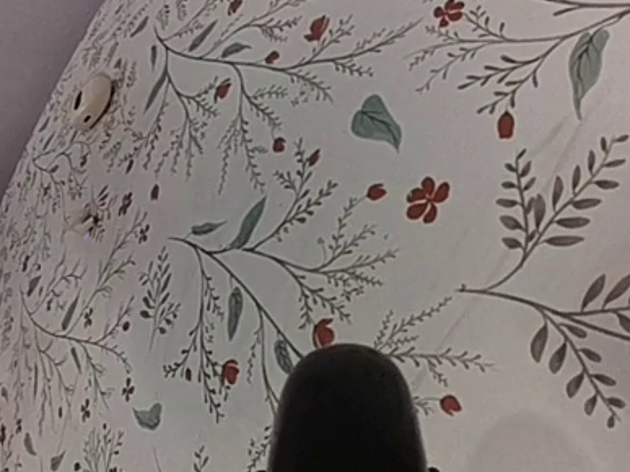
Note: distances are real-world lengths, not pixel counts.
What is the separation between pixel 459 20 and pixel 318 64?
0.253ft

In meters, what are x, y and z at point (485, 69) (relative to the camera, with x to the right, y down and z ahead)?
(0.060, -0.059, 0.184)

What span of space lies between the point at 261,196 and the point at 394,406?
179 millimetres

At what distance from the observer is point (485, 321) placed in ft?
0.51

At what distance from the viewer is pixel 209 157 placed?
0.969 feet

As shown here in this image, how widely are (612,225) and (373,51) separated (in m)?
0.13

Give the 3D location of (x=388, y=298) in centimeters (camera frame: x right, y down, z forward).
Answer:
(2.4, 2.1, 18.3)

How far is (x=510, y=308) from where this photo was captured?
0.15 meters

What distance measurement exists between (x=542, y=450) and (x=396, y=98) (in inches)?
5.49

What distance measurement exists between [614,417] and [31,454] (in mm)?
386

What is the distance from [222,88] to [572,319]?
24.0cm

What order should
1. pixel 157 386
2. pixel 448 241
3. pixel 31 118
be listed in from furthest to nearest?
pixel 31 118
pixel 157 386
pixel 448 241

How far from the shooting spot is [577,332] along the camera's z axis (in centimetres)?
13.5

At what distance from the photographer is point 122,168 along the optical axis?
37.9cm

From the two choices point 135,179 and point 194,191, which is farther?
point 135,179

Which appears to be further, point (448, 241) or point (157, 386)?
point (157, 386)

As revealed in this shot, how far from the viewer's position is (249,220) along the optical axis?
250mm

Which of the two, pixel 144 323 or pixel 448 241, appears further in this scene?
pixel 144 323

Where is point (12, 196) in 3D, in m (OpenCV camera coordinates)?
(-0.377, -0.046, 0.621)

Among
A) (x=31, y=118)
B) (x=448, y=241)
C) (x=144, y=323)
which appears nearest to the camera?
(x=448, y=241)

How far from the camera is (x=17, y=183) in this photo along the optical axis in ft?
2.05

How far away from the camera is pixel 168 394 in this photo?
254 mm

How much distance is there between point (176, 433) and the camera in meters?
0.24
